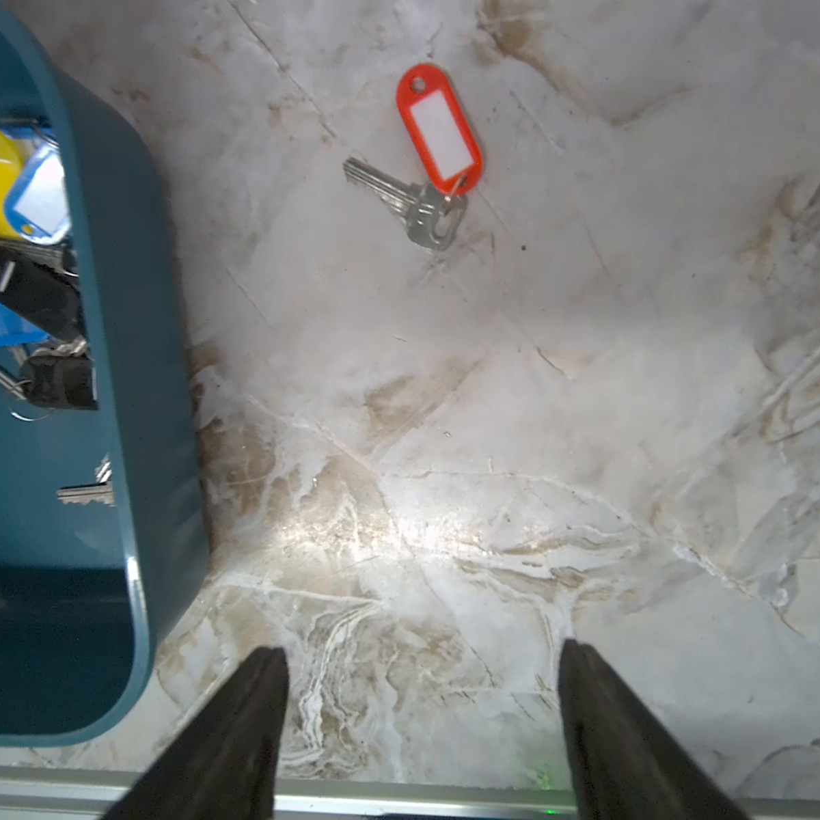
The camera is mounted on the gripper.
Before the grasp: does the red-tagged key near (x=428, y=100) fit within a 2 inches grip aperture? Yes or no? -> yes
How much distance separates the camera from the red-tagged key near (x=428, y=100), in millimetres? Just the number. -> 183
